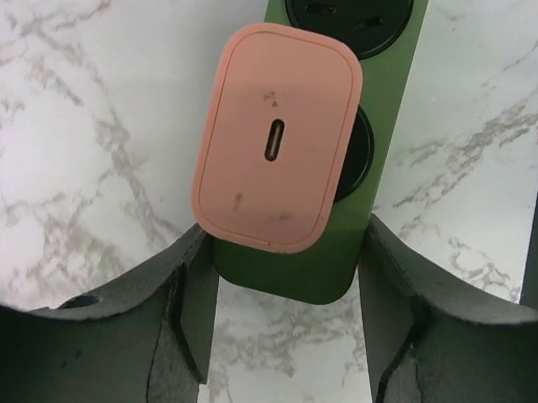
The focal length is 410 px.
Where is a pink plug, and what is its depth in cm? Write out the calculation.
Pixel: (276, 135)
Edge pixels: (247, 245), (302, 30)
Apparent size = sqrt((302 - 247)^2 + (245 - 30)^2) = 222 px
Physical size: about 5.3 cm
Distance from the camera = focal length * physical size / apparent size = 410 * 5.3 / 222 = 9.8 cm
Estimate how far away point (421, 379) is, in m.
0.069
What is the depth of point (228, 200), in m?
0.100
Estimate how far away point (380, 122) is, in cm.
11.9
